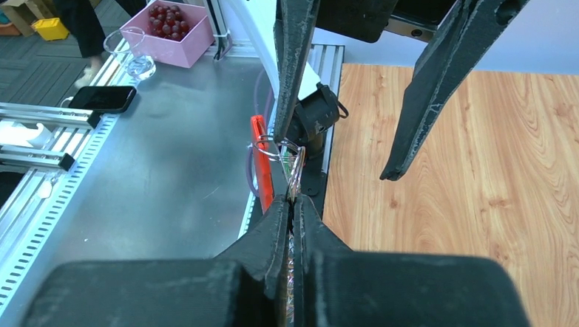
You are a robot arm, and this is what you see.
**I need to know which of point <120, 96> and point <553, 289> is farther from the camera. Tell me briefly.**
point <120, 96>

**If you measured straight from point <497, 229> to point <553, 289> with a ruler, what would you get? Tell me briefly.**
Somewhere around 4.0 inches.

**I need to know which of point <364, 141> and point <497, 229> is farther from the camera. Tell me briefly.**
Point <364, 141>, it's more distant.

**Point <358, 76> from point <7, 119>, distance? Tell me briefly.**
Approximately 31.5 inches.

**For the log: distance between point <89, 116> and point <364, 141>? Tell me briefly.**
That's roughly 22.6 inches.

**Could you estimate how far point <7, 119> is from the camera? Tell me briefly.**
About 28.4 inches from the camera.

